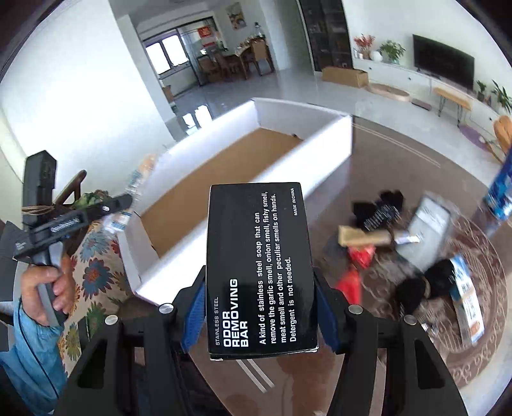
- How wide should I open the fingers to get around the black box at pixel [260, 286], in centimeters? Just the number.
= 5.6
- Camera-to-black box at pixel [260, 286] range, in centimeters? Just the number.
= 9.4
